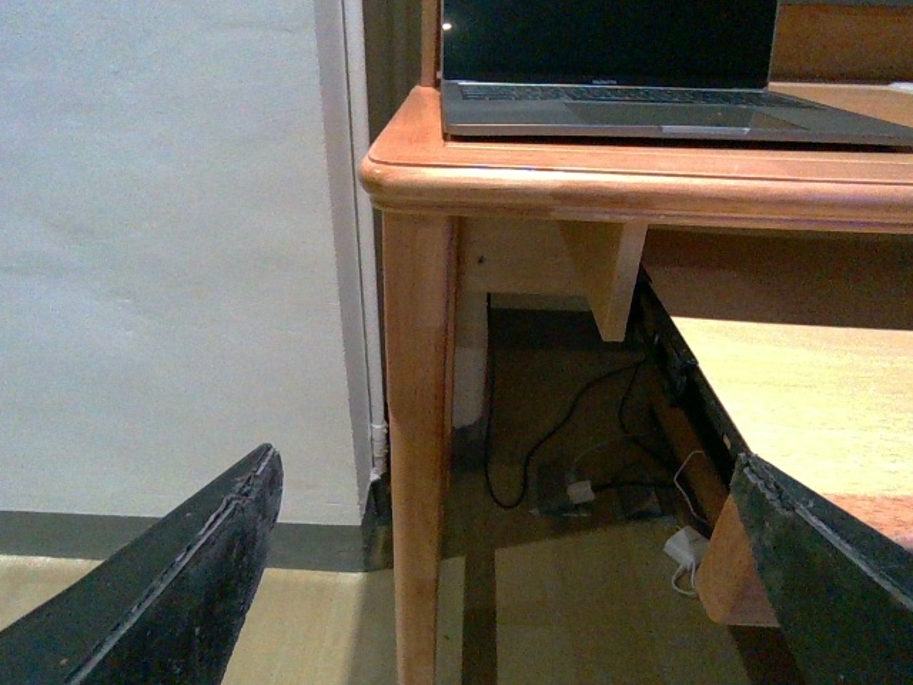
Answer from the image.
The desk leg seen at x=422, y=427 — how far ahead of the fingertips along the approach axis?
About 0.236 metres

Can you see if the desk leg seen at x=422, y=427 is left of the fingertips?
Yes

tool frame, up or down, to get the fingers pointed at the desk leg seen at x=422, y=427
Down

